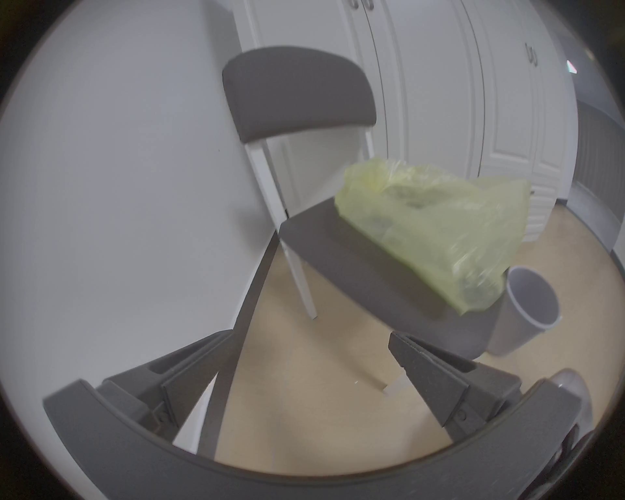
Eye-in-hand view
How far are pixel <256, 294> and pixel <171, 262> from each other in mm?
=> 444
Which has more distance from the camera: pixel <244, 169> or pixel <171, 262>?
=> pixel <244, 169>
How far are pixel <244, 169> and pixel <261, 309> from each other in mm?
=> 645
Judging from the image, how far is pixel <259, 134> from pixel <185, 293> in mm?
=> 431
